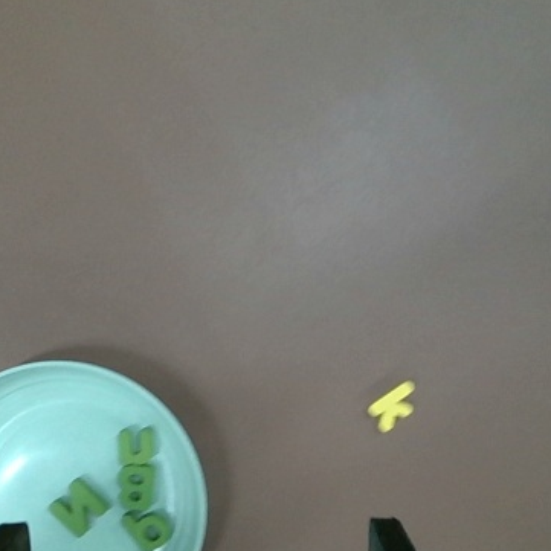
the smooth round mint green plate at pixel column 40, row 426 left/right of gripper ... Left.
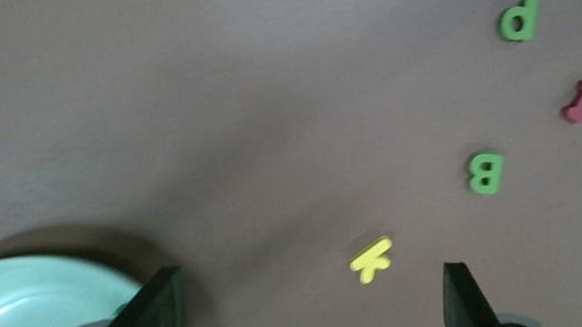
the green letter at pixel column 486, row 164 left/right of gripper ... Right.
